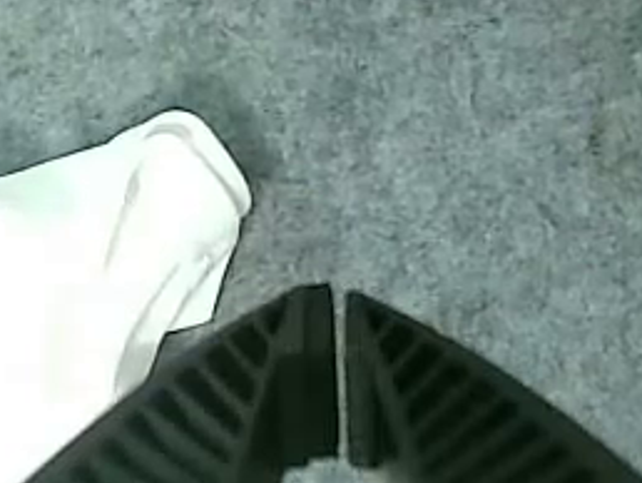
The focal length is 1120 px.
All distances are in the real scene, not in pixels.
Query: What's the length of the vector from point column 26, row 85 to point column 222, row 138? Round it.
Result: 6 cm or so.
Query: Given 50 cm, is point column 222, row 138 nearer the camera than that?
Result: Yes
Query: Has point column 26, row 85 got more than 46 cm of space between it and the camera?
Result: No
Query: What's the length of the vector from point column 610, row 163 to point column 548, row 309? Round it.
Result: About 4 cm, straight-line.
Query: Distance, point column 128, row 367 to point column 182, row 454? Round it.
Result: Somewhere around 19 cm.
Query: What distance separates point column 548, row 309 from the camera? Round it.
Result: About 28 cm from the camera.
Query: What's the z-distance of point column 21, row 304 from the camera? Round it.
Result: Its depth is about 29 cm.
